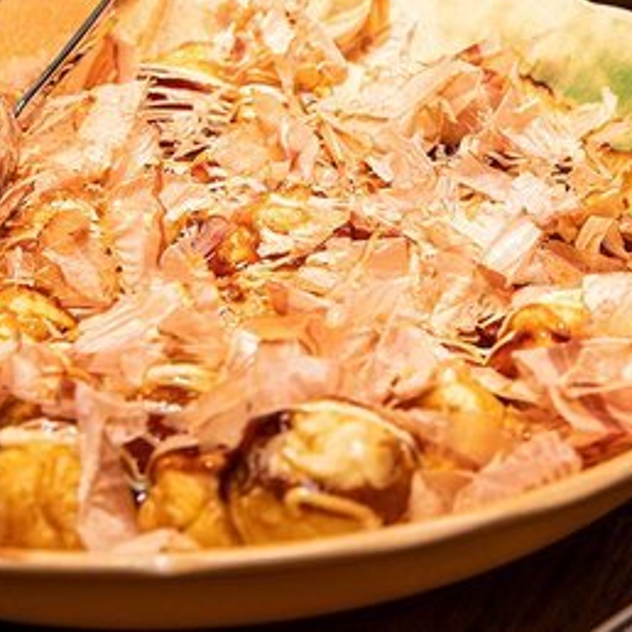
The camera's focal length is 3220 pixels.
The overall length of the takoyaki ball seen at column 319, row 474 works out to 4.7 cm.
